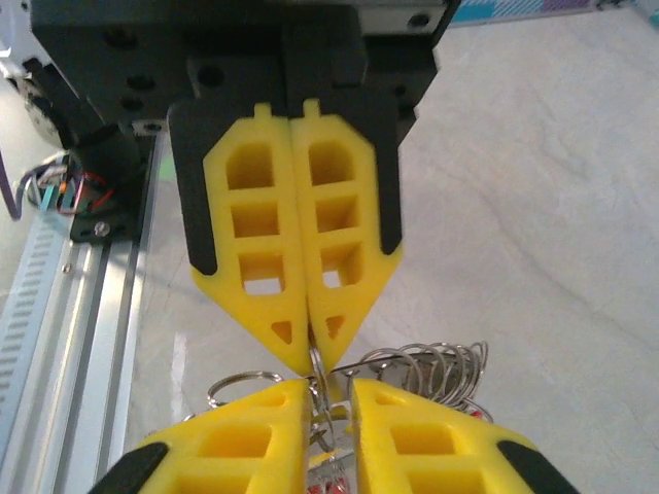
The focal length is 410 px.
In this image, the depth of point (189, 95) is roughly 11 centimeters.
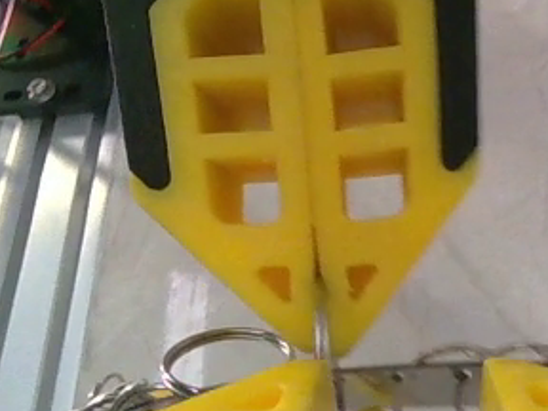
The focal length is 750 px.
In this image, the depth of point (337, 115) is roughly 11 centimeters.
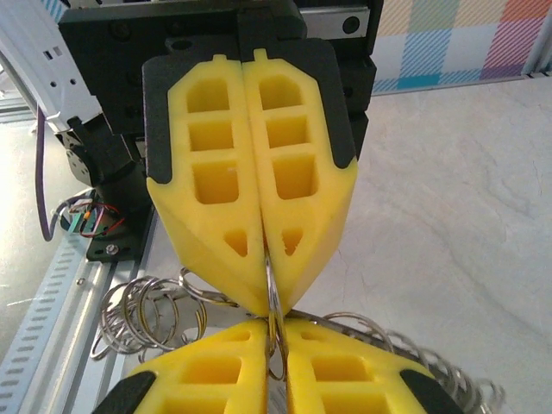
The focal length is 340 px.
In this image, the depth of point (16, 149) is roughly 62 centimeters.
